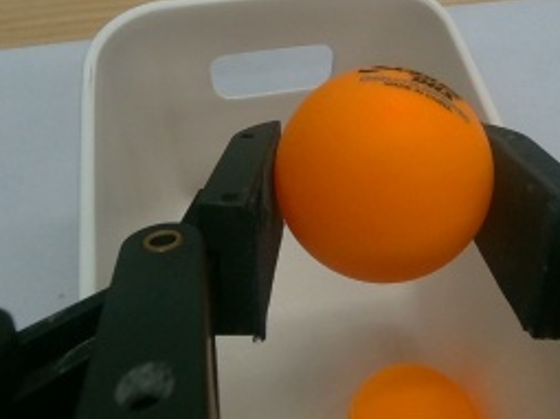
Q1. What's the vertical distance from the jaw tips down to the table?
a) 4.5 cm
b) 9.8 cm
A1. b)

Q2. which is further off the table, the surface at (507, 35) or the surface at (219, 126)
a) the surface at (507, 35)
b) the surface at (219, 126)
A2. b)

